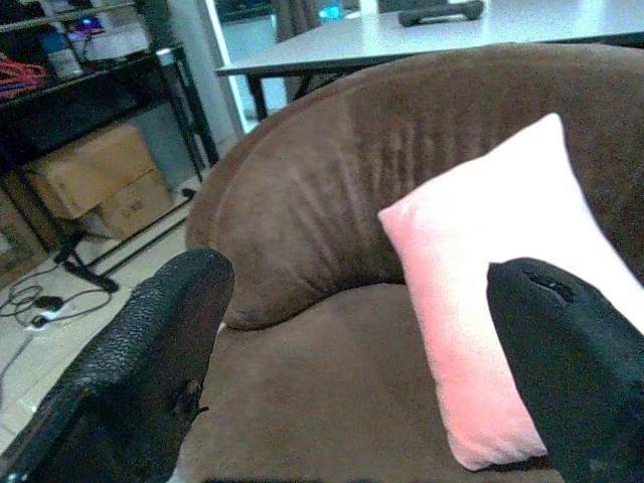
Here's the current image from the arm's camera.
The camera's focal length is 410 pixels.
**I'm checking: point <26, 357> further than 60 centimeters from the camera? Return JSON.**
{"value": true}

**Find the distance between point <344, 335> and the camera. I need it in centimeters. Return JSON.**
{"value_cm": 64.9}

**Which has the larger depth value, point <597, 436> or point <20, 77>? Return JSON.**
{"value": "point <20, 77>"}

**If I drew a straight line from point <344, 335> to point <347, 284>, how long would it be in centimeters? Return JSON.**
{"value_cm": 13.1}

